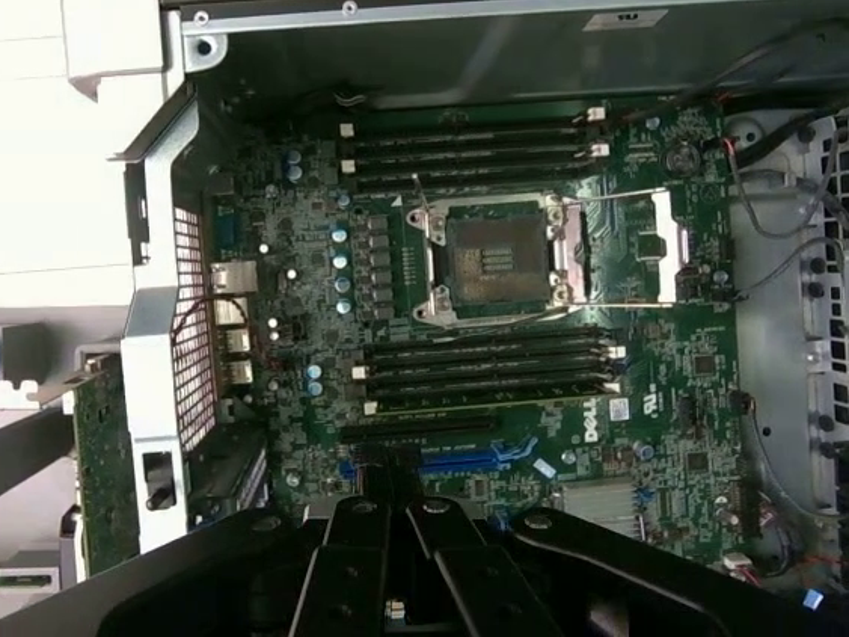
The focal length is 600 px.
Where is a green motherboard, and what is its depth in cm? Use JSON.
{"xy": [511, 311], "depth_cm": 35.3}
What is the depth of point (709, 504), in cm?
35.9
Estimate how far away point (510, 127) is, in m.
0.349
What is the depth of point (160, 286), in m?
0.214
